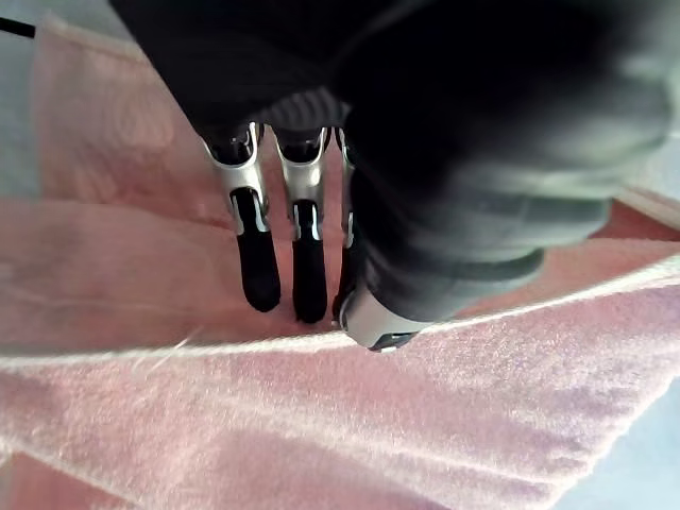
1. Let me check the distance from pixel (143, 275) to pixel (271, 115). Measure in mm.
approximately 138 mm
2. Tell me the distance between the camera and pixel (134, 281). Measure in mm.
approximately 172 mm
3. How far is it from pixel (133, 428) over to pixel (311, 494) (mm)?
approximately 99 mm
4. How far does the camera sit from pixel (143, 275) (mm)?
approximately 172 mm
5. Estimate how far from the lens pixel (271, 115) is. Measure in mm.
approximately 78 mm
6. Say which is more distant from the camera: pixel (260, 285) or pixel (311, 494).
pixel (311, 494)
7. distance camera pixel (94, 208)
Measure in mm.
approximately 182 mm
